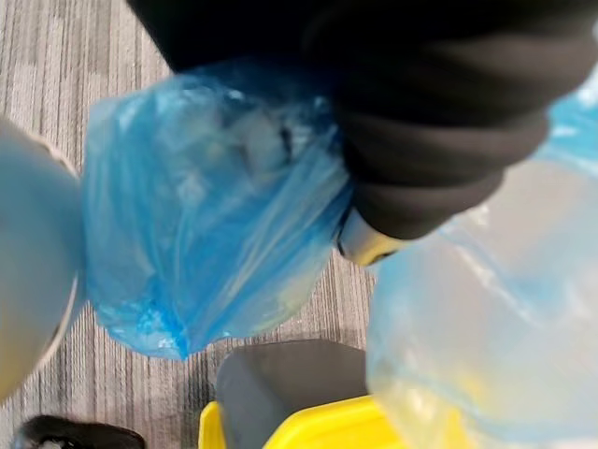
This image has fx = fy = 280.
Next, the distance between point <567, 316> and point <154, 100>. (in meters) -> Somewhere around 0.215 m.
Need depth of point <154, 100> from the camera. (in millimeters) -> That's 72 mm.
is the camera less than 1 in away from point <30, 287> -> No.
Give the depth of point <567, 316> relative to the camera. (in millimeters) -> About 154 mm.
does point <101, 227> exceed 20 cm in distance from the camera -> No.
